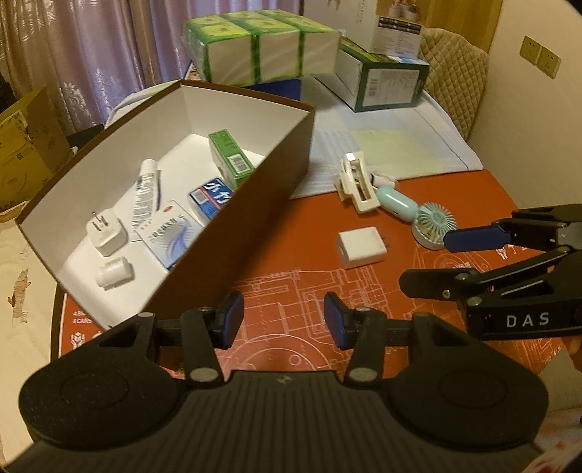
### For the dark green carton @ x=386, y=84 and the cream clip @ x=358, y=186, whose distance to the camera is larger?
dark green carton

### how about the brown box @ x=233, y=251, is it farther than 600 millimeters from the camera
No.

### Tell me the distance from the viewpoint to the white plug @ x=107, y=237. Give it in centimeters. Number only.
30.0

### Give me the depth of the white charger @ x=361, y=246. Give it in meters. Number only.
0.310

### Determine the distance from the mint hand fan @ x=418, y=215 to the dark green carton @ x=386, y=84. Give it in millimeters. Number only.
332

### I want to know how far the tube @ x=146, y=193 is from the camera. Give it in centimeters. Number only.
36.1

